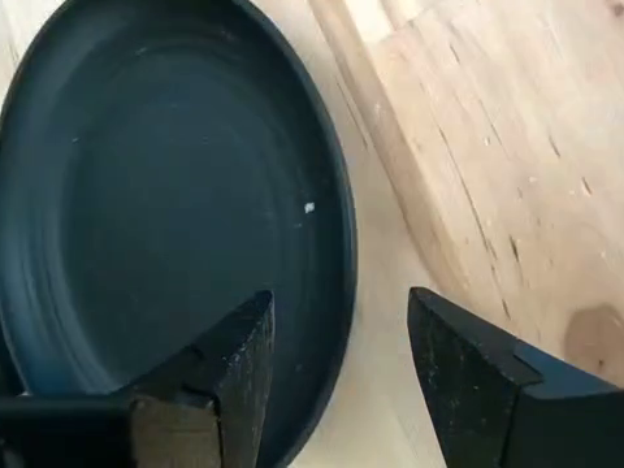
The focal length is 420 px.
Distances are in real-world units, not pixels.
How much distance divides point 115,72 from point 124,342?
0.124 m

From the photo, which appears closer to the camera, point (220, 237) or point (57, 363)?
point (220, 237)

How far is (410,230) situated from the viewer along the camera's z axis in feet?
0.417

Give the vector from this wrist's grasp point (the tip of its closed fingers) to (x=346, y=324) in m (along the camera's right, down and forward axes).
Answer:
(0.003, 0.010, 0.023)

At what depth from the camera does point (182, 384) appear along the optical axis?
61 mm

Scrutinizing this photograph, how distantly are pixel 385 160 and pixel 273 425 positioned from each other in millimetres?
97

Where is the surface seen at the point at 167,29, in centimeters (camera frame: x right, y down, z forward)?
(-5.8, -8.2, 16.6)

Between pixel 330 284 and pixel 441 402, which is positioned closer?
pixel 441 402

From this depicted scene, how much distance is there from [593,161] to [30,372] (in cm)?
24.6

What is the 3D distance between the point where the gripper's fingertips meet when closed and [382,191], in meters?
0.041

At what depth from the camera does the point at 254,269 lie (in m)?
0.155

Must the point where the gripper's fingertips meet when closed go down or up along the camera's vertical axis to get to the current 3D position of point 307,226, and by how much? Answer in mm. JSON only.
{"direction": "up", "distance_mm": 21}

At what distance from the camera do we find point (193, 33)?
0.160 metres

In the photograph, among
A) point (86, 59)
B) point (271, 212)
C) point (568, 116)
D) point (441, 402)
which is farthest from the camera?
point (86, 59)

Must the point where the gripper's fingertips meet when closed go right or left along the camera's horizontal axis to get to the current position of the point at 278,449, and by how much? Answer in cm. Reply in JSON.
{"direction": "left", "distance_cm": 1.9}

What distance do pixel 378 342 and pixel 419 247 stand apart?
0.108 feet

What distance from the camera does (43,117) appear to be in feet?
0.668

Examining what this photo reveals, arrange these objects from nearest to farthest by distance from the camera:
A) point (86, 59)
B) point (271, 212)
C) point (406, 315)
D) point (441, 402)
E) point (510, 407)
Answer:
1. point (510, 407)
2. point (441, 402)
3. point (406, 315)
4. point (271, 212)
5. point (86, 59)

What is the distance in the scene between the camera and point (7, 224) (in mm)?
212

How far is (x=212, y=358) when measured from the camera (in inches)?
2.70

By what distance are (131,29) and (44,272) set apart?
128 millimetres

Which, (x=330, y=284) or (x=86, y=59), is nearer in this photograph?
(x=330, y=284)

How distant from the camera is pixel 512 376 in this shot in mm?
63

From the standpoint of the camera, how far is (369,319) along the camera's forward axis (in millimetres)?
135

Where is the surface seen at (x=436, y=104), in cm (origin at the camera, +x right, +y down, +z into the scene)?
(3.5, -3.7, 12.1)

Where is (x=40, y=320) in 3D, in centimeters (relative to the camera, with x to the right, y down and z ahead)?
(-13.7, 4.4, 20.9)
